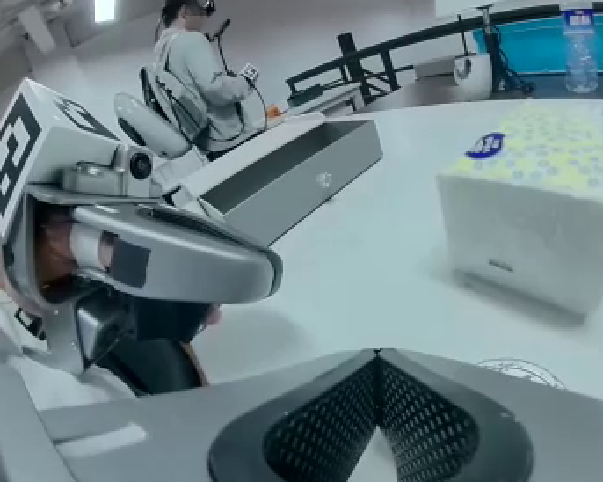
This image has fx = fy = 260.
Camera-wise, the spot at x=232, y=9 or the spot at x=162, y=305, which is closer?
The spot at x=162, y=305 is the nearer one.
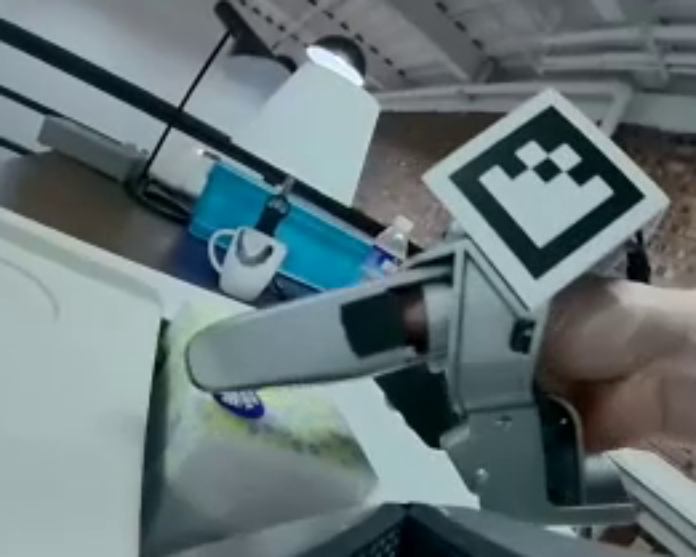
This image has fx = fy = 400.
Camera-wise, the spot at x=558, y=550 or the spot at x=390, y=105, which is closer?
The spot at x=558, y=550 is the nearer one.
